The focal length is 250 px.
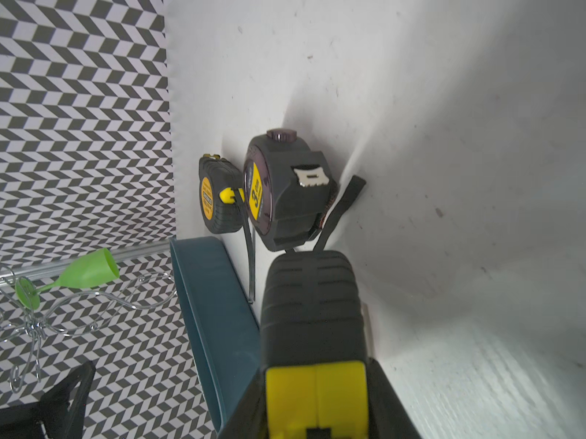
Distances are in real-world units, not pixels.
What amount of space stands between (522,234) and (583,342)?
0.032 meters

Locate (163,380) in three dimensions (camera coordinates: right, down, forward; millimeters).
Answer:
(-369, 432, 695)

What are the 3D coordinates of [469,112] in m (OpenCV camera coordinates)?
(0.058, -0.033, 0.081)

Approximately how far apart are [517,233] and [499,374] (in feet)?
0.167

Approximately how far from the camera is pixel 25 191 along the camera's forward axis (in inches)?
22.08

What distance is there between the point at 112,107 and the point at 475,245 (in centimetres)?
64.6

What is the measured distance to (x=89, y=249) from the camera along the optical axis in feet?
2.555

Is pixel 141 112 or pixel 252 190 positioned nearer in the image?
pixel 252 190

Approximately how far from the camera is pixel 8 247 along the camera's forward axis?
2.148ft

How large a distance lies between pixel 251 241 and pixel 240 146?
3.42 inches

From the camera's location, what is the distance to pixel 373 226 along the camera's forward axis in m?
0.121

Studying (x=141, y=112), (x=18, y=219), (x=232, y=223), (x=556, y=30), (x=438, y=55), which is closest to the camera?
(x=556, y=30)

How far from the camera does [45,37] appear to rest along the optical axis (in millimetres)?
401

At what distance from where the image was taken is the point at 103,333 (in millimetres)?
695

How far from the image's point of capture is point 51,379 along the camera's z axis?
61.5cm

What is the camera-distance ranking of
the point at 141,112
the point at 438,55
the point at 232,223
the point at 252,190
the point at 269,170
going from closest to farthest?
the point at 438,55 → the point at 269,170 → the point at 252,190 → the point at 232,223 → the point at 141,112

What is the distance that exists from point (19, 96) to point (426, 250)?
65.8 centimetres

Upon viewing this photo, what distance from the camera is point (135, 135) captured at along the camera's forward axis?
575mm

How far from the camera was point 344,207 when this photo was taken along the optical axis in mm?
132

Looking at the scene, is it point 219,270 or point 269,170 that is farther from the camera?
point 219,270

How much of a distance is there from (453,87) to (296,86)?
0.089 m

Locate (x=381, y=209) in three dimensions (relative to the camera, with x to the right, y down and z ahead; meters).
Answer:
(0.042, -0.004, 0.115)
